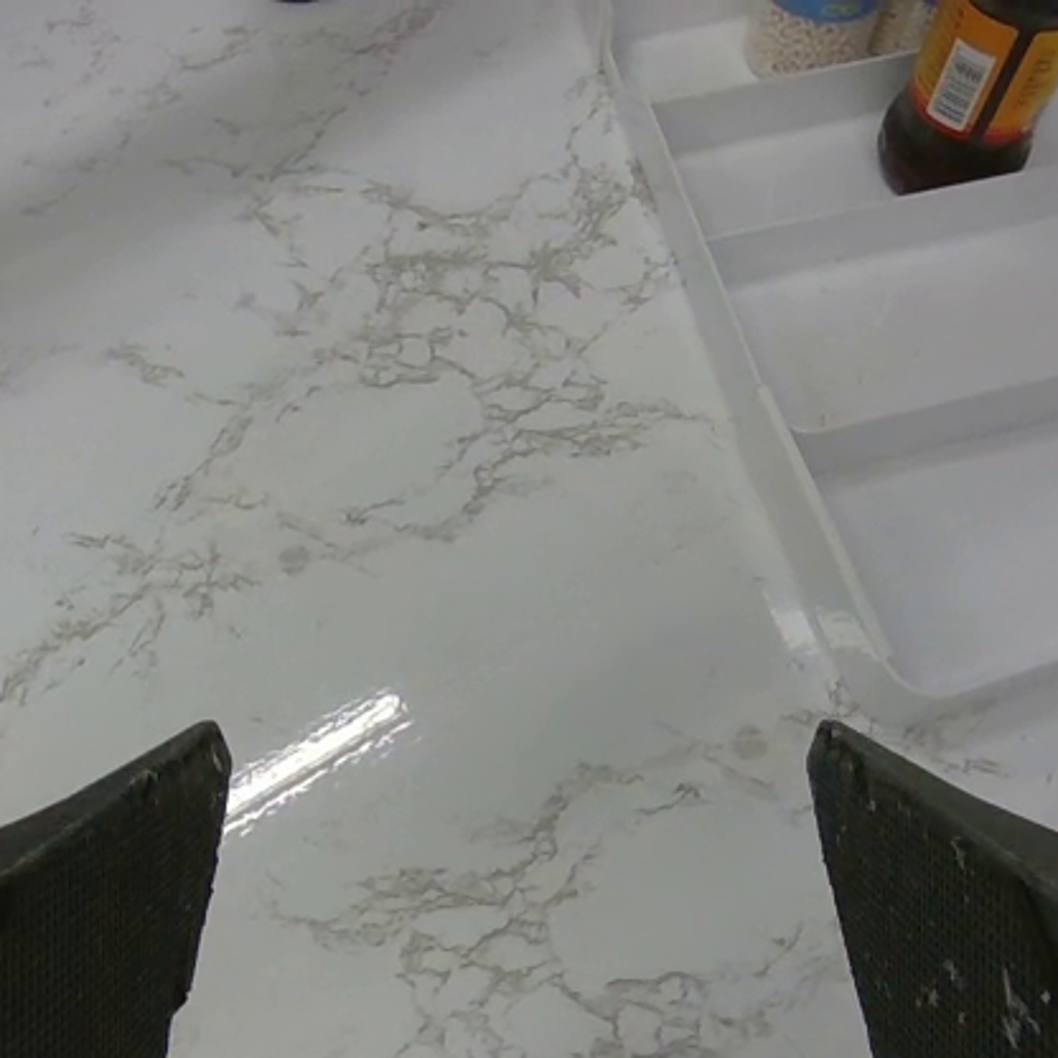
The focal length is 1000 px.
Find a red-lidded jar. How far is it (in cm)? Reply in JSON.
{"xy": [993, 64], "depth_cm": 38.5}
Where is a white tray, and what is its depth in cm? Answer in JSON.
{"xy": [1036, 400], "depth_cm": 39.8}
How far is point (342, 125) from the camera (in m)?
0.490
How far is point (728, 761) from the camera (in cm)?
37.3
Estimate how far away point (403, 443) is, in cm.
42.5
